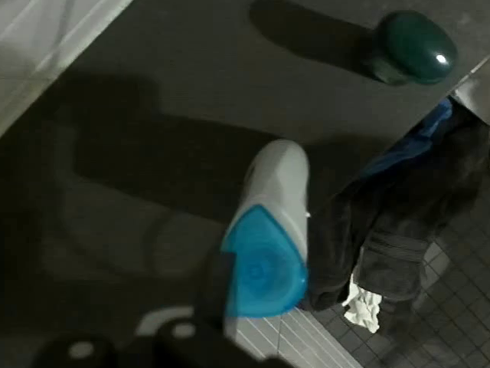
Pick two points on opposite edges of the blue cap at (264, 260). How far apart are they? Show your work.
Actual size: about 4.7 cm
Edge pixels: (259, 204), (269, 315)
Size in the image = sqrt((269 - 259)^2 + (315 - 204)^2) = 111 px
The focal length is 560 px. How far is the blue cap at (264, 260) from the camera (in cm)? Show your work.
Depth = focal length * actual size / size in the image = 560 * 4.7 / 111 = 23.7 cm
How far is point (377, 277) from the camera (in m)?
1.39
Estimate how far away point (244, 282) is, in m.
0.24
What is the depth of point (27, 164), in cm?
43.6
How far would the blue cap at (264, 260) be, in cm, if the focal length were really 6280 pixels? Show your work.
Depth = focal length * actual size / size in the image = 6280 * 4.7 / 111 = 265.9 cm
